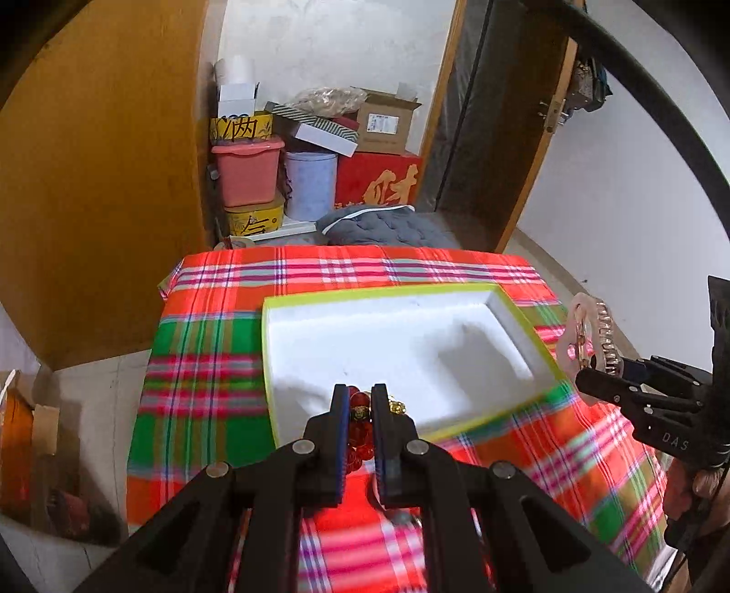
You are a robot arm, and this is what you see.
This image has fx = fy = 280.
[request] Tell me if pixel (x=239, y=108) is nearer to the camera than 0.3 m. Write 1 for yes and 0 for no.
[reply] 0
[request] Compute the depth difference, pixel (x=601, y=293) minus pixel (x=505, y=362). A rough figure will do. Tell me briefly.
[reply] My estimate is 1.00 m.
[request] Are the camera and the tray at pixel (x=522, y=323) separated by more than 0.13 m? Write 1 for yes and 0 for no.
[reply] 1
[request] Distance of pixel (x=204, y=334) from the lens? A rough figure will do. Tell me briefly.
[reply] Estimated at 0.24 m.
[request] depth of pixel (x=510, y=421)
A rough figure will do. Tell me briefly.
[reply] 0.23 m from the camera.
